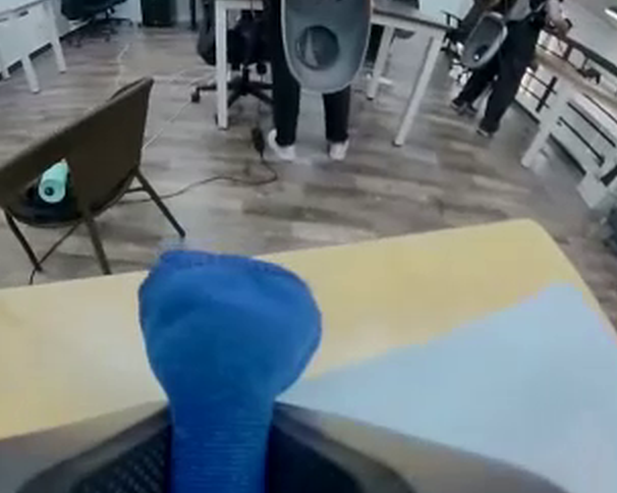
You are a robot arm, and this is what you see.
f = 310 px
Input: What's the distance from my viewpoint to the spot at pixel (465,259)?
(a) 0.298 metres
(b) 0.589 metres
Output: a
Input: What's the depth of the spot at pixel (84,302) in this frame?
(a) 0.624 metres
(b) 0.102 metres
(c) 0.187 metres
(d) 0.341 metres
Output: c
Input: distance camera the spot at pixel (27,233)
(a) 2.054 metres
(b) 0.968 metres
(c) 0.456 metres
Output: b
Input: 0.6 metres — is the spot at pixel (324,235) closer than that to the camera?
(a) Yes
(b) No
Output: b
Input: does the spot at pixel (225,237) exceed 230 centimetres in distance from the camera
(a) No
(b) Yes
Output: a
